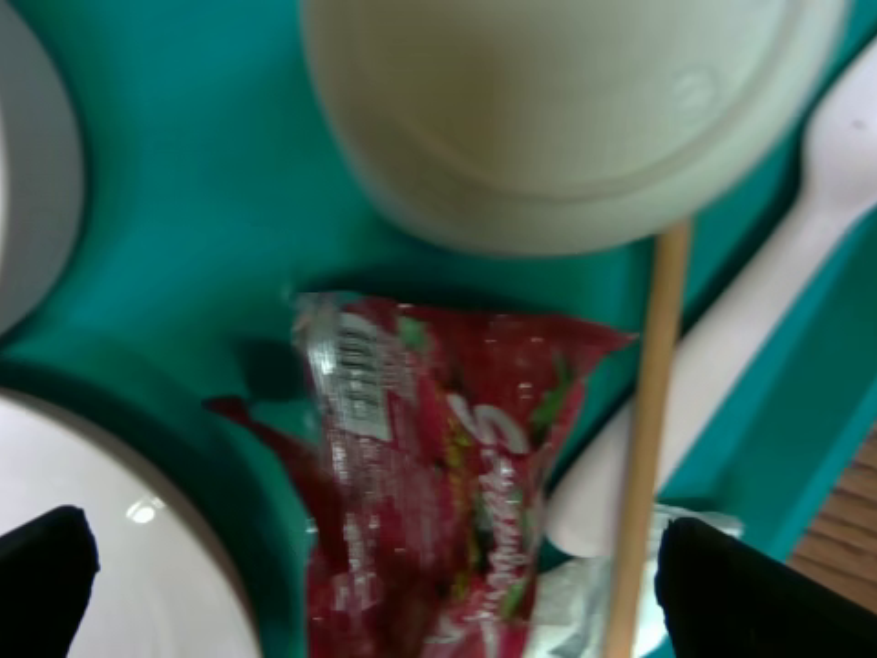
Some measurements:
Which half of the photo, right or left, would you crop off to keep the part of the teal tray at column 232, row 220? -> right
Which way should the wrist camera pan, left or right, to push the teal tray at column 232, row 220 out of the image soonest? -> right
